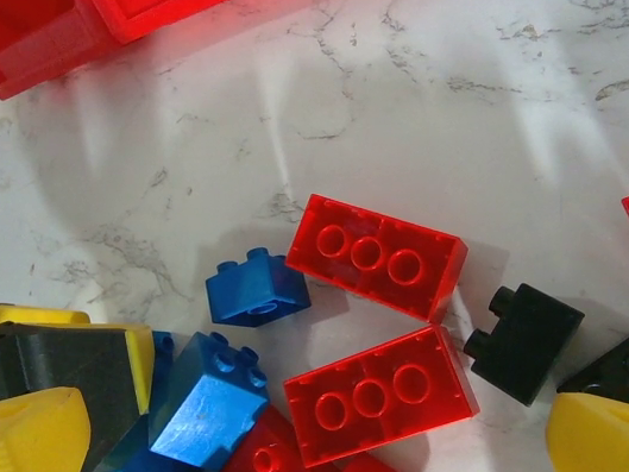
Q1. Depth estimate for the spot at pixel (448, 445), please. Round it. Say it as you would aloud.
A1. Seventeen centimetres.

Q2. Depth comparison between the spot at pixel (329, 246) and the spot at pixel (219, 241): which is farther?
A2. The spot at pixel (219, 241).

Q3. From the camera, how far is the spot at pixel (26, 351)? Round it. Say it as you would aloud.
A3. Fifteen centimetres.

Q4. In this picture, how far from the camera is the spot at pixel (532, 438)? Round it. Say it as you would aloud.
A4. Sixteen centimetres.

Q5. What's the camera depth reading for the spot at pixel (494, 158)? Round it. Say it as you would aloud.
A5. Nineteen centimetres.

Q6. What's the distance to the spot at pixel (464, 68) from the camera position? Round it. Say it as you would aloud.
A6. Twenty centimetres.

